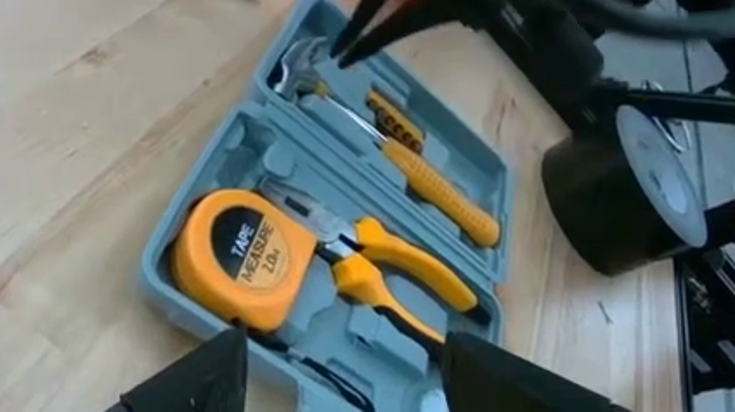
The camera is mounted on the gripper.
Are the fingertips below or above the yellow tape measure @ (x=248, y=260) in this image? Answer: Below.
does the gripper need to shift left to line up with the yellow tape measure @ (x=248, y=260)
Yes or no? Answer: Yes.
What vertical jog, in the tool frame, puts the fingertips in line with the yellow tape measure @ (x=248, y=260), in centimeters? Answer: 2.9 cm down.
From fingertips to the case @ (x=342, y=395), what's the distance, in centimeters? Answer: Approximately 15.4 cm.
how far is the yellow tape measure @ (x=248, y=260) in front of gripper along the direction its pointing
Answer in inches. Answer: Approximately 5.2 in.
